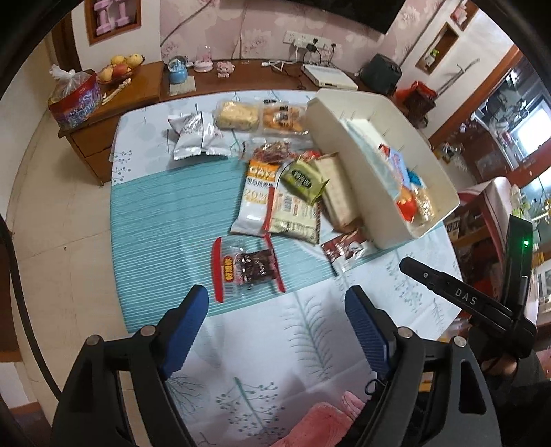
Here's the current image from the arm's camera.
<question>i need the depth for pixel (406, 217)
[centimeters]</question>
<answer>34.3 cm</answer>
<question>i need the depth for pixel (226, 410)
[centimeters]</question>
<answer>19.9 cm</answer>
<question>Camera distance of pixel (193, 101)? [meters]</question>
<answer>0.359 m</answer>
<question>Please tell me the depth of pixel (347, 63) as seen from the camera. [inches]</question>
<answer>44.6 in</answer>
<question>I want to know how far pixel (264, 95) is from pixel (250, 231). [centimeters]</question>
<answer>33.6 cm</answer>
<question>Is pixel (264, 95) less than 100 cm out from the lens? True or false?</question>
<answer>true</answer>
